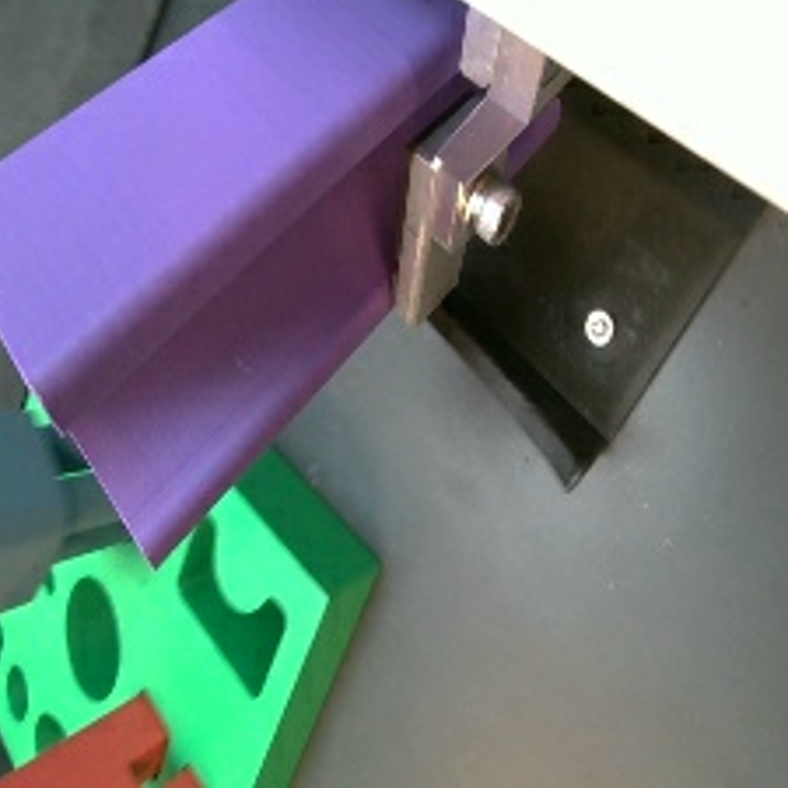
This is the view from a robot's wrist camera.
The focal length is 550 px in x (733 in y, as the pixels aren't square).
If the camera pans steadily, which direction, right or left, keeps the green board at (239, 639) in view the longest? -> left
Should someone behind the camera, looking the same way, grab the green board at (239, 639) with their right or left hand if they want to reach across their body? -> right
